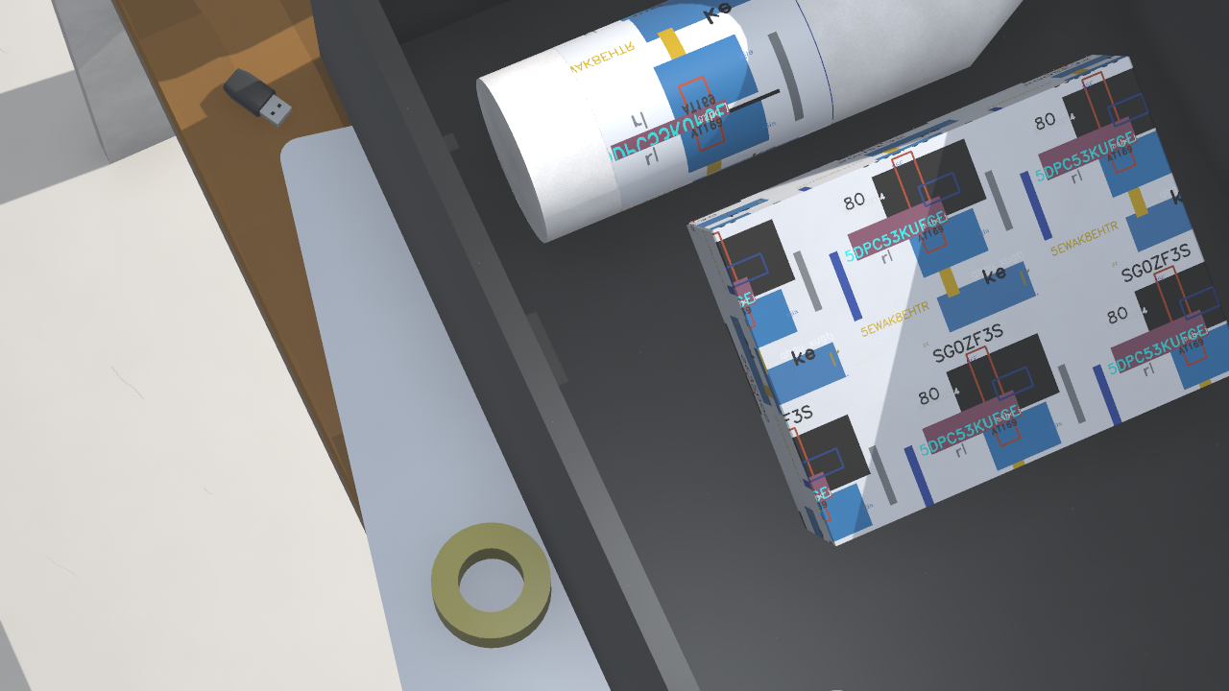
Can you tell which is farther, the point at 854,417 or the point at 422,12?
the point at 422,12

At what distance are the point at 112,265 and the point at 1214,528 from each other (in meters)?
0.971

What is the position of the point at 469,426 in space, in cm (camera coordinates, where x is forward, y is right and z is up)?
(182.2, -7.2, -4.0)

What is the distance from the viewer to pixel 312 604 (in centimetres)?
244.4

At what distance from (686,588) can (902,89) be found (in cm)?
27.1

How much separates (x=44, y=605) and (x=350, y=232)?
0.678m

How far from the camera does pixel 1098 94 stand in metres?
1.749

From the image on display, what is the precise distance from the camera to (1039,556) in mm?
1799

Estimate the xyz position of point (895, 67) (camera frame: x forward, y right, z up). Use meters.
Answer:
(1.813, 0.138, 0.137)

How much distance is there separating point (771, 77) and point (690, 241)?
105 millimetres

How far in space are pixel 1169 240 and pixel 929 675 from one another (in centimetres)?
23.9

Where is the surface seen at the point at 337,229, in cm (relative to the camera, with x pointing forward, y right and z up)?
(185.5, -14.0, 5.8)

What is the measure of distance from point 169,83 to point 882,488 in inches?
16.94

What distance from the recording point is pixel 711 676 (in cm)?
177.9

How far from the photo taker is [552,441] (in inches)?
62.69

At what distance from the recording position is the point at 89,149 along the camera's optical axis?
2549 mm

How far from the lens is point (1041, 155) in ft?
5.728

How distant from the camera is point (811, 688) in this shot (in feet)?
5.829

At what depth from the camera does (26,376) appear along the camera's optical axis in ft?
8.186
